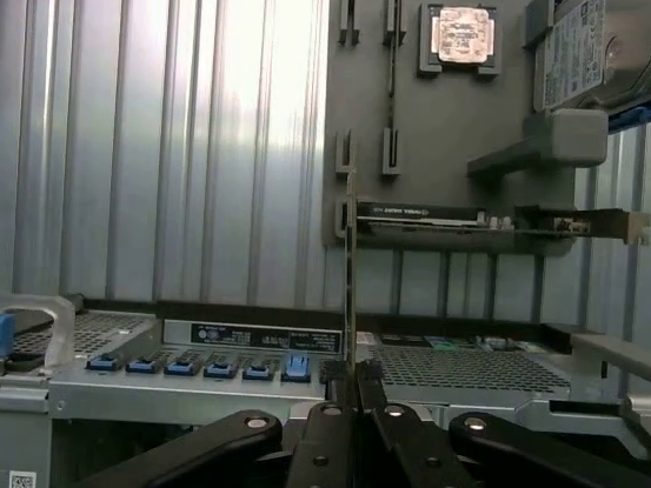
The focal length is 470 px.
is the spot at (403,372) more distant from the lens than the spot at (633,146)
Yes or no?
no
Would you say the spot at (59,72) lies more than 86 centimetres from where the camera is? Yes or no?
no
Next, the distance between the spot at (403,372) and the spot at (232,246). Don't use digits.
eighteen centimetres
distance the spot at (633,146) and the spot at (449,316)
Don't use digits.
twenty-one centimetres
